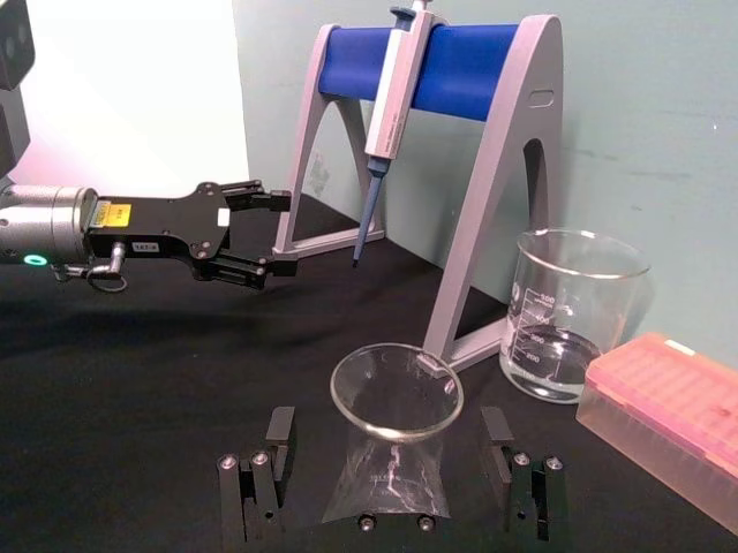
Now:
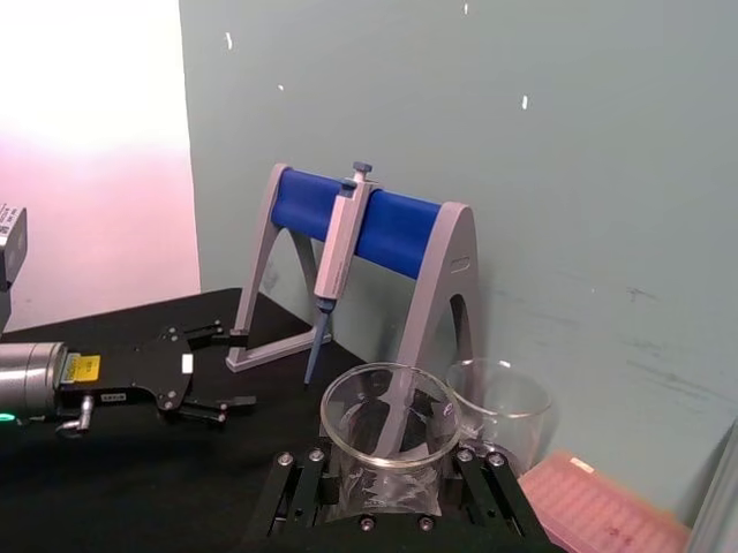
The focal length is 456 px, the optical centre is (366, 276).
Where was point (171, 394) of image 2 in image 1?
[205, 245]
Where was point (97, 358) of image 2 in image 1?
[128, 207]
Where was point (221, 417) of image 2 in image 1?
[260, 270]
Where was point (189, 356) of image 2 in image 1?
[226, 210]
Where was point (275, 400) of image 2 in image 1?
[322, 286]
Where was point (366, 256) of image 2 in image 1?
[425, 107]
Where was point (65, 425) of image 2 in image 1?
[95, 269]
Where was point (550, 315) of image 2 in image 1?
[651, 170]
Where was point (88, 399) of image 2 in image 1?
[119, 245]
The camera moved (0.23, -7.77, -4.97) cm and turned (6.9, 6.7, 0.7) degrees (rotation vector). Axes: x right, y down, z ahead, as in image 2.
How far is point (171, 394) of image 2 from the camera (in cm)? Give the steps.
Match in image 1: (205, 245)
Lens distortion: small
With the camera's turn undone = (205, 245) rotated by (-6.9, -6.7, -0.7) degrees = (142, 302)
Disparity in y = 302 - 394 = -92 px
Pixels from centre = 302 - 276 = 26 px
Depth = (focal length * move down - pixels from centre * move ahead) / disparity = (456 * (-7.77) - 26 * (-4.97)) / (-92) = (-3543.12 - (-129.22)) / (-92) = -3413.9 / (-92) = 37.1 cm
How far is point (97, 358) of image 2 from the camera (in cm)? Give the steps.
Match in image 1: (128, 207)
Lens distortion: small
With the camera's turn undone = (128, 207) rotated by (-6.9, -6.7, -0.7) degrees = (58, 263)
Disparity in y = 263 - 358 = -95 px
Pixels from centre = 263 - 276 = -13 px
Depth = (focal length * move down - pixels from centre * move ahead) / disparity = (456 * (-7.77) - (-13) * (-4.97)) / (-95) = (-3543.12 - 64.61) / (-95) = -3607.73 / (-95) = 38.0 cm
